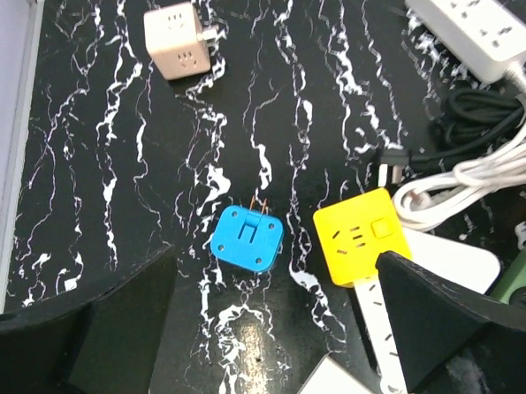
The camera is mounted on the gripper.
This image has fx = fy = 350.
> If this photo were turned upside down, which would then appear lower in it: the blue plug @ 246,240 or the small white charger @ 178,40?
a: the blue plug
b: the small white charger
b
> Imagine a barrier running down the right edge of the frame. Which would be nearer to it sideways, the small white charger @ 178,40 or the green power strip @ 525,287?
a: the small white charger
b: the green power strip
b
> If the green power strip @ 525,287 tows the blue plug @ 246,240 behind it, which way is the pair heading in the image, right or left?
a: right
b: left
a
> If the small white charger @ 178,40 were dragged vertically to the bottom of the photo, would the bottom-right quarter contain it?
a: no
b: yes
a
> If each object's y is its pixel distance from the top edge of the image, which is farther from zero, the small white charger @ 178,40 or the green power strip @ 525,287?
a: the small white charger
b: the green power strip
b
